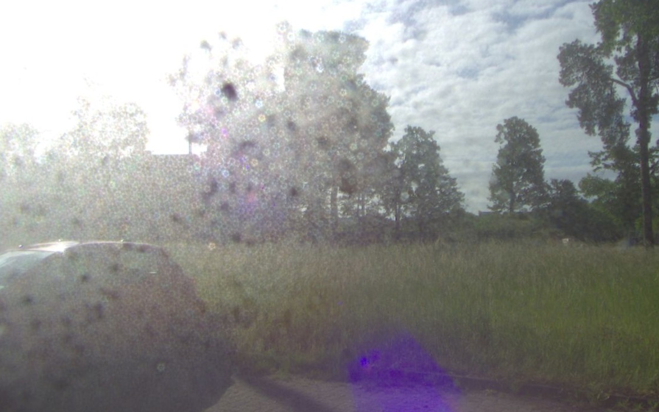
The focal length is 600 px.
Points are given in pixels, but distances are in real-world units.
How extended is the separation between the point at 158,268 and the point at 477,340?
433 cm

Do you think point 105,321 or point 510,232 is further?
point 510,232

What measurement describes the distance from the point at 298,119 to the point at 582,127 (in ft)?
72.9

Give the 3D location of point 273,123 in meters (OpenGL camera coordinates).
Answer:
(-4.91, 6.81, -51.76)

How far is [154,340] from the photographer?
6.96 meters

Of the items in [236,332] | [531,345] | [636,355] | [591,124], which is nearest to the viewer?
[636,355]

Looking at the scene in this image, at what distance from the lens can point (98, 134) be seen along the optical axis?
70.7m

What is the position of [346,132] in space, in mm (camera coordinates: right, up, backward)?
(1444, 6106, -52805)

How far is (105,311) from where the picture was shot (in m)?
6.32

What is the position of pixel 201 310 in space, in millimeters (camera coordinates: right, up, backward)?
(-1683, -1321, -7711)

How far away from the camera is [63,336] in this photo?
5865 millimetres

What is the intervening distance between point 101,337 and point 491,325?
14.5 ft

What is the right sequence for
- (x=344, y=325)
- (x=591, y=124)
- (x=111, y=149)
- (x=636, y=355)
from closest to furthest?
(x=636, y=355)
(x=344, y=325)
(x=591, y=124)
(x=111, y=149)

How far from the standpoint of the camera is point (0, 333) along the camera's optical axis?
17.4ft

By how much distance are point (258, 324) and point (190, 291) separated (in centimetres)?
113

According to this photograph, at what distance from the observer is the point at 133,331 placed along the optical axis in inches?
263

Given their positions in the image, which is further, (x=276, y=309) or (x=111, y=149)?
(x=111, y=149)

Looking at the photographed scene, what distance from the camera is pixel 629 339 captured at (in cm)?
660

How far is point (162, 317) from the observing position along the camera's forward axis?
279 inches

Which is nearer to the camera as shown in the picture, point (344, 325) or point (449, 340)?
point (449, 340)

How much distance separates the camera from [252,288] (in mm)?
10359

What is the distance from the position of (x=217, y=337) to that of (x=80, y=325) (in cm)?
222

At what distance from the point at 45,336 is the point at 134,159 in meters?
65.0
